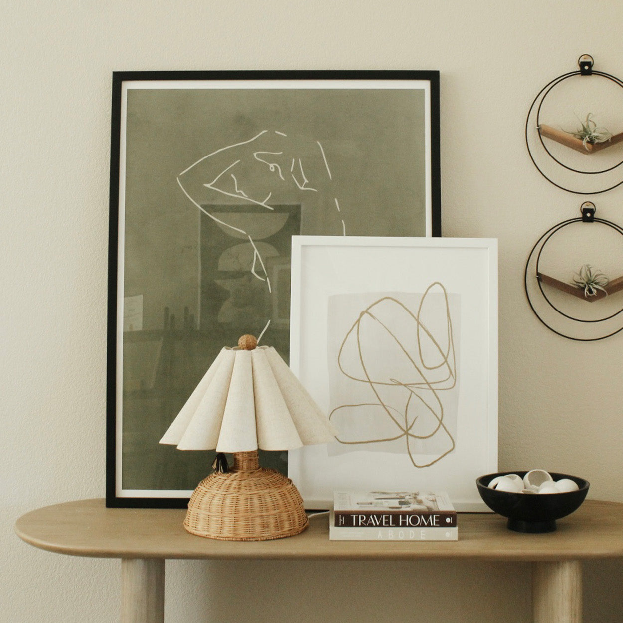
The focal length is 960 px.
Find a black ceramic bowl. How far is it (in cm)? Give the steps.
Location: (532, 504)
Endpoints: (483, 501), (579, 505)
Size in pixels = sqrt((579 - 483)^2 + (505 - 501)^2) = 96 px
Actual size ≈ 20.4 cm
Distance = focal length * actual size / size in pixels = 960 * 20.4 / 96 = 204.0 cm
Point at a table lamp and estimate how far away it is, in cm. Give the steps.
Location: (240, 429)
Endpoints: (242, 540), (253, 338)
Size in pixels = sqrt((253 - 242)^2 + (540 - 338)^2) = 202 px
Actual size ≈ 42.3 cm
Distance = focal length * actual size / size in pixels = 960 * 42.3 / 202 = 201.0 cm
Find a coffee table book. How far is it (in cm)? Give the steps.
Location: (392, 516)
Endpoints: (329, 516), (456, 518)
Size in pixels = sqrt((456 - 329)^2 + (518 - 516)^2) = 127 px
Actual size ≈ 26.6 cm
Distance = focal length * actual size / size in pixels = 960 * 26.6 / 127 = 201.1 cm
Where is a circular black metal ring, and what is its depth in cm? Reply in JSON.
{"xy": [614, 167], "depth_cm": 237.5}
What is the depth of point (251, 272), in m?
2.322
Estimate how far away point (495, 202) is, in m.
2.376
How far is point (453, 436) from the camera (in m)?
2.227
